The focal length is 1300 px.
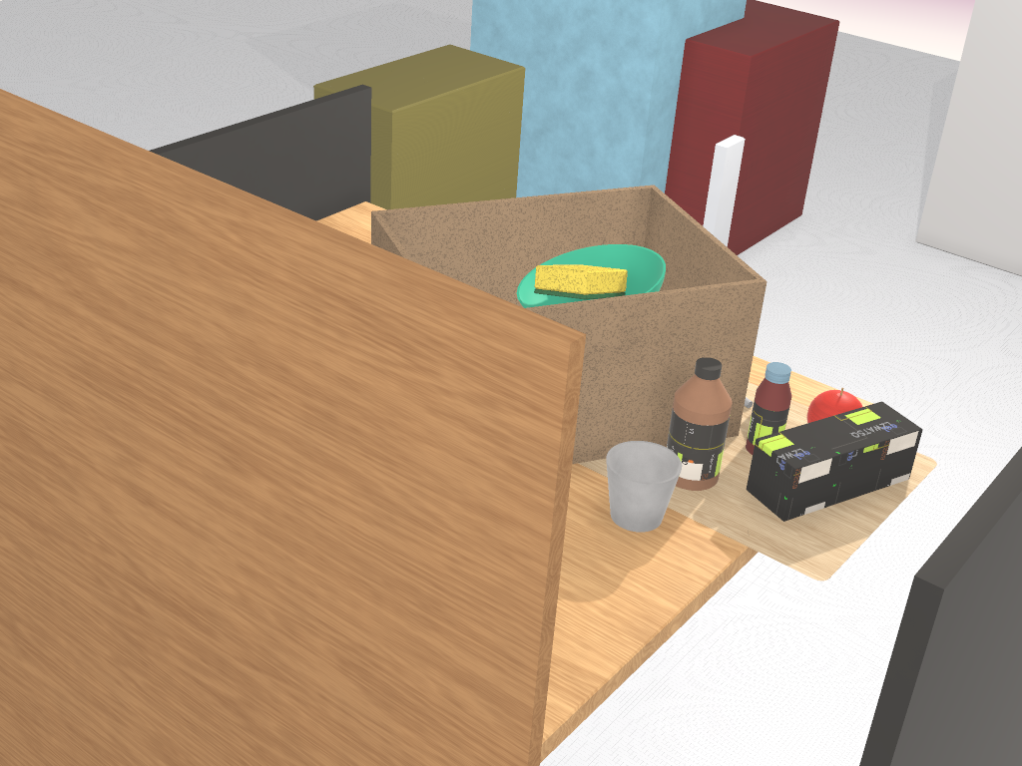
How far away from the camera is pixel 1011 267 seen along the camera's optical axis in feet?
12.761

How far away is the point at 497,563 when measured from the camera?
107.3 cm

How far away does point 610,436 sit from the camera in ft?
5.160

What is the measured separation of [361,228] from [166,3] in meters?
4.140

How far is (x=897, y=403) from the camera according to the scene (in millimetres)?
3202

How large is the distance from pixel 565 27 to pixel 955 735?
283.5 cm

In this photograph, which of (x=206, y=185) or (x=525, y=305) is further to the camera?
(x=525, y=305)

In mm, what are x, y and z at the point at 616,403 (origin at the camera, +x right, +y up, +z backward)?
(126, -24, -1549)

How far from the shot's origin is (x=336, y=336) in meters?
1.091

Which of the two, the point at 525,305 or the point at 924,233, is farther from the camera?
the point at 924,233

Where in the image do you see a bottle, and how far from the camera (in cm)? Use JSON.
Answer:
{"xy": [770, 404], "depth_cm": 157.0}

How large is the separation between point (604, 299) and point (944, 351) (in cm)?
223.9

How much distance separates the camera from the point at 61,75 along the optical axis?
15.978ft

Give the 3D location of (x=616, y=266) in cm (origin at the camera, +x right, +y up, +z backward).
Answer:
(13.9, 15.4, -171.1)

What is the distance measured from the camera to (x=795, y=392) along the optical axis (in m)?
1.754

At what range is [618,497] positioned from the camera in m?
1.447

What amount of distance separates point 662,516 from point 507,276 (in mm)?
446

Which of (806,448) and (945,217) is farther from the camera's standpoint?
(945,217)
